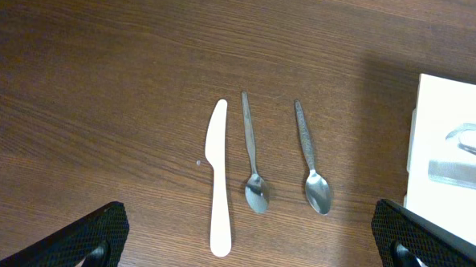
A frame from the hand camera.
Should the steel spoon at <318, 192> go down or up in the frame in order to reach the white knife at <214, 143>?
Up
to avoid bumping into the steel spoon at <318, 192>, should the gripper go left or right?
Left
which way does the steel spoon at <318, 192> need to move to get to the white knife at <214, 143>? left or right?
Left
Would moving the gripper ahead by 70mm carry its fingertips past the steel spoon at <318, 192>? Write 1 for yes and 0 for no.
0
